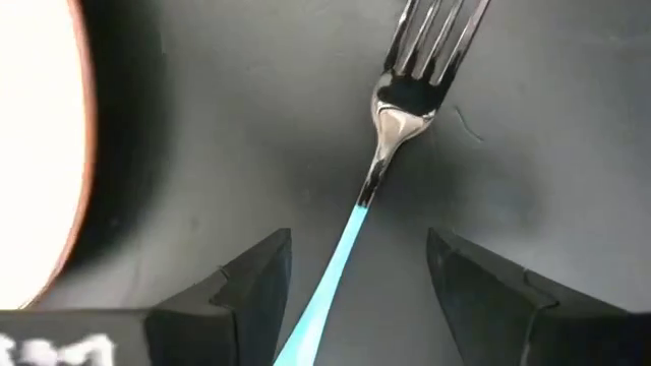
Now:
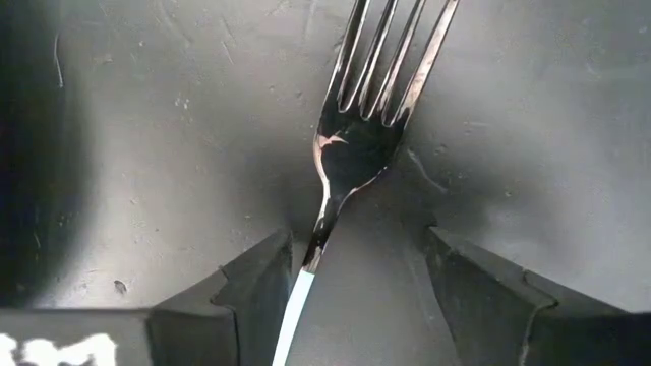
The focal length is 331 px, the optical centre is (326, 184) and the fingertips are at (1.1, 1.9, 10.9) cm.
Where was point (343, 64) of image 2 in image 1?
[407, 15]
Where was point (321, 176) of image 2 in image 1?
[376, 126]
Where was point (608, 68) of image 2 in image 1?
[627, 35]
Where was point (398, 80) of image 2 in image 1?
[448, 41]
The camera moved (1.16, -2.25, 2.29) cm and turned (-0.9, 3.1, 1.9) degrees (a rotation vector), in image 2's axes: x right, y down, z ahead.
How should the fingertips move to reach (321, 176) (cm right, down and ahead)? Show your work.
In image 1: (376, 126)
Lens distortion: small
Corrected for the turn = (376, 126) rotated by (0.9, -3.1, -1.9) degrees = (356, 120)
Parallax in y = 120 − 176 = -56 px
Pixels from centre = 120 − 184 = -64 px
Depth = (focal length × move down − pixels from centre × move ahead) / parallax = (331 × (-2.25) − (-64) × 2.29) / (-56) = (-744.75 − (-146.56)) / (-56) = -598.19 / (-56) = 10.7 cm
Right of the camera = (x − centre x) × depth / focal length = (321 − 326) × 10.7 / 331 = -0.2 cm
Down from the camera = (y − centre y) × depth / focal length = (176 − 184) × 10.7 / 331 = -0.3 cm
Offset = (right, down, depth) − fingertips = (-0.2, -0.3, 10.7) − (1.1, 1.9, 10.9) = (-1.3, -2.2, -0.2) cm
Between the fingers? no
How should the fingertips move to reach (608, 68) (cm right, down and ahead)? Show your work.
In image 1: (627, 35)
Lens distortion: small
Corrected for the turn = (627, 35) rotated by (0.9, -3.1, -1.9) degrees = (593, 26)
Parallax in y = 26 − 68 = -42 px
Pixels from centre = 26 − 184 = -158 px
Depth = (focal length × move down − pixels from centre × move ahead) / parallax = (331 × (-2.25) − (-158) × 2.29) / (-42) = (-744.75 − (-361.82)) / (-42) = -382.93 / (-42) = 9.1 cm
Right of the camera = (x − centre x) × depth / focal length = (608 − 326) × 9.1 / 331 = 7.8 cm
Down from the camera = (y − centre y) × depth / focal length = (68 − 184) × 9.1 / 331 = -3.2 cm
Offset = (right, down, depth) − fingertips = (7.8, -3.2, 9.1) − (1.1, 1.9, 10.9) = (6.7, -5.1, -1.8) cm
Between the fingers? no
